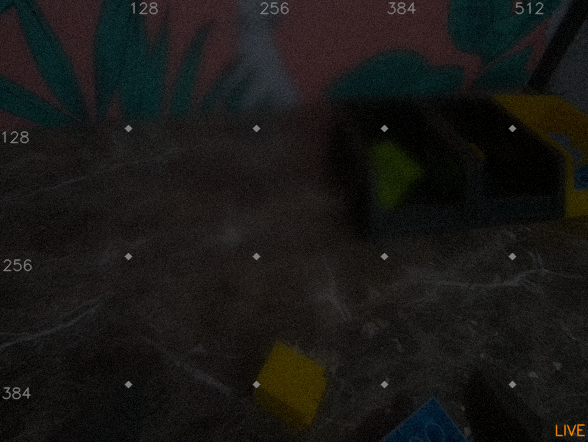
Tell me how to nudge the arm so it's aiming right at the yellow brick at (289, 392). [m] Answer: That's 0.006 m left and 0.115 m down.
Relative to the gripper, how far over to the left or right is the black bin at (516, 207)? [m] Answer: 0.242 m right, roughly.
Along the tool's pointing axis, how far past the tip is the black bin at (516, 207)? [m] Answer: 0.257 m ahead.
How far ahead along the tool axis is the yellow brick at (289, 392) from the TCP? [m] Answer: Roughly 0.079 m ahead of the tips.
